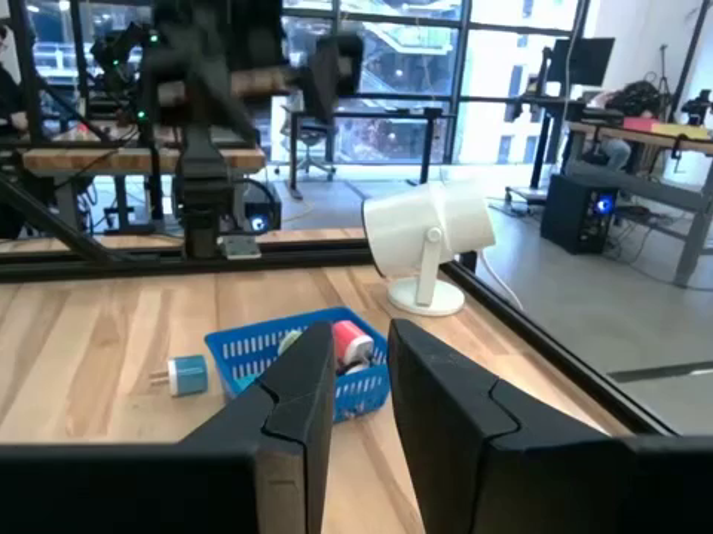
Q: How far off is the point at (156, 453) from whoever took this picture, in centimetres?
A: 3.4cm
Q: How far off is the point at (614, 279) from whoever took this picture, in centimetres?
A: 296.8cm
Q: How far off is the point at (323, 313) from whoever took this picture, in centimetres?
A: 49.3cm
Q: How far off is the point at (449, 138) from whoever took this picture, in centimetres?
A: 455.5cm
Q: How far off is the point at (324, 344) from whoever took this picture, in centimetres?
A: 9.0cm
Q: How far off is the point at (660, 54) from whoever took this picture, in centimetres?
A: 374.3cm
